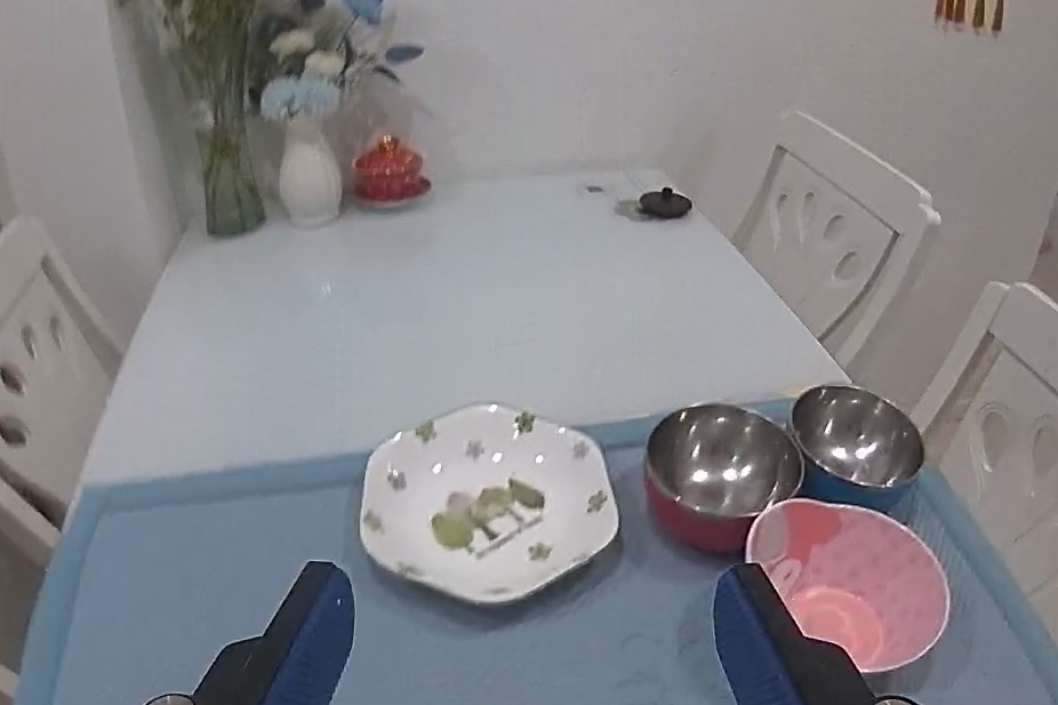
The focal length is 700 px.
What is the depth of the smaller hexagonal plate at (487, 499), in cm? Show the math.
Actual span ≈ 18.6 cm
Opposite edges: (364, 543), (605, 469)
Apparent span = √((605 − 364)² + (543 − 469)²) = 252 px
Distance from the camera = focal length × actual span ÷ apparent span = 700 × 18.6 ÷ 252 = 51.7 cm
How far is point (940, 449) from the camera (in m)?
0.615
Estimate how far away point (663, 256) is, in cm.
86.6
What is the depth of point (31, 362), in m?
0.613
